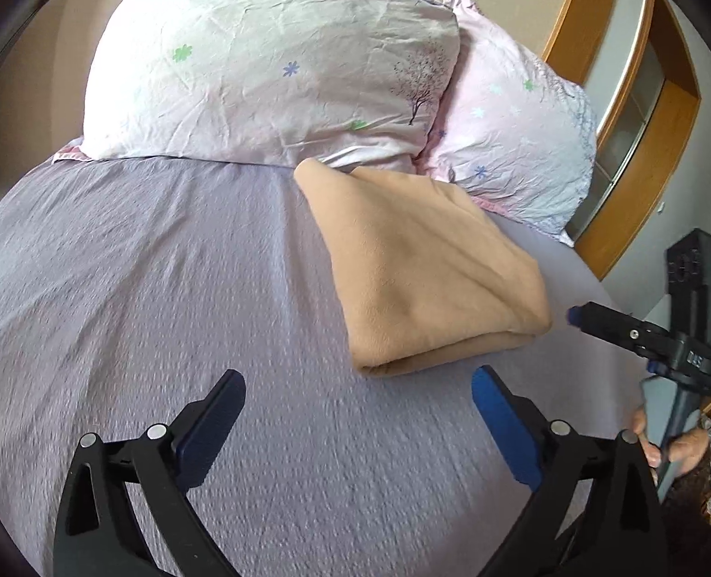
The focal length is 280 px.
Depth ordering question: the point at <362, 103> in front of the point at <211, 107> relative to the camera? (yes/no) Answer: No
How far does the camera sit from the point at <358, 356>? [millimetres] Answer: 152
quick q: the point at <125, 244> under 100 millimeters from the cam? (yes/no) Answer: No
